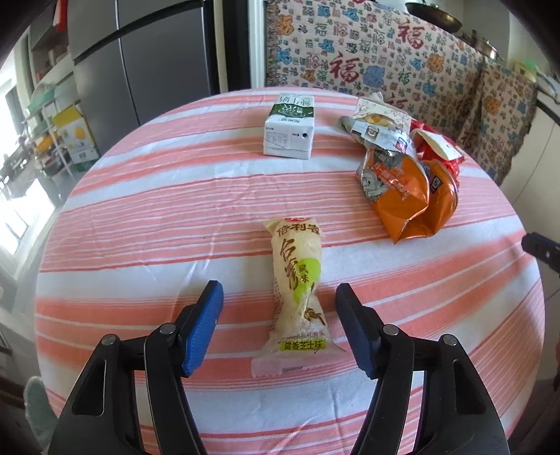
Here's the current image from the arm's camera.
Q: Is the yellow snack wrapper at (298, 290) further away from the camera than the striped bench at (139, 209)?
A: No
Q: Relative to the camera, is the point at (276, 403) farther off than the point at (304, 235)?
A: No
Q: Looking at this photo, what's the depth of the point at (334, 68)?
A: 610 millimetres
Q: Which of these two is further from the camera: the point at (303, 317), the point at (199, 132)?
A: The point at (199, 132)
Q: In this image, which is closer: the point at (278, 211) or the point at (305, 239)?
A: The point at (305, 239)
